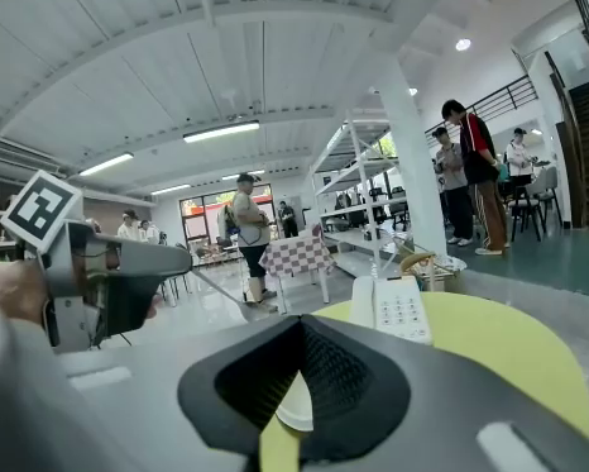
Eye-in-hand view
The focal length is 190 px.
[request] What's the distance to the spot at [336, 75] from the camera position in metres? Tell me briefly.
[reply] About 2.03 m from the camera.
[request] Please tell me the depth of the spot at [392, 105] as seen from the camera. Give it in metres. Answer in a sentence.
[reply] The camera is 1.52 m from the spot at [392, 105].
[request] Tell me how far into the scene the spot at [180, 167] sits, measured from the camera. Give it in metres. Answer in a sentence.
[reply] The depth is 4.22 m.
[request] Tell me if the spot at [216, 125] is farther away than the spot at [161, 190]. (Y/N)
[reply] N
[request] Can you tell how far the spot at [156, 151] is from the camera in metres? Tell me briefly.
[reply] Around 3.09 m.
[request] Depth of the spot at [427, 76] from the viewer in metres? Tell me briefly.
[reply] Roughly 4.18 m.
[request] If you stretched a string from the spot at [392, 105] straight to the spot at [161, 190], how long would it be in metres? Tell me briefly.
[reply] Approximately 5.62 m.
